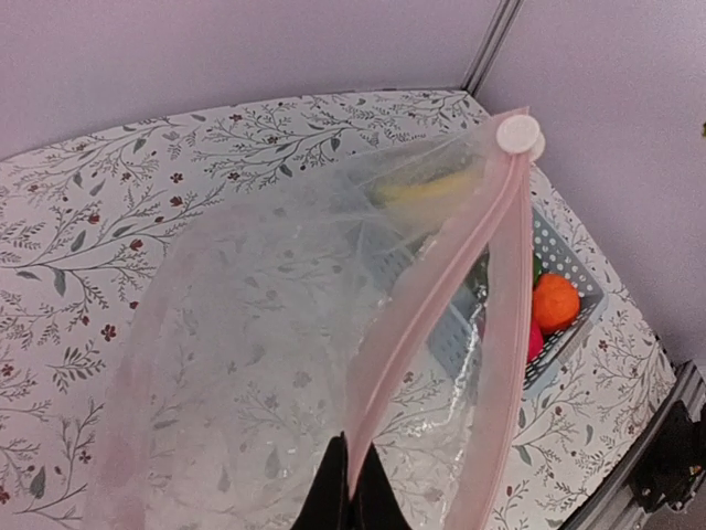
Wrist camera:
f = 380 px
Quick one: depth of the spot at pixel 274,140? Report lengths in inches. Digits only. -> 19.9
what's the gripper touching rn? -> the pink edge of a clear bag
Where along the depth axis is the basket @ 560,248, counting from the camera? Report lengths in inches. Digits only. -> 16.3
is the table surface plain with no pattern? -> No, it has a floral and leaf pattern.
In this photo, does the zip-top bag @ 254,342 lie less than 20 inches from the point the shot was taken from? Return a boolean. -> True
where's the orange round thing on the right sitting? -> It's in the grey perforated basket.
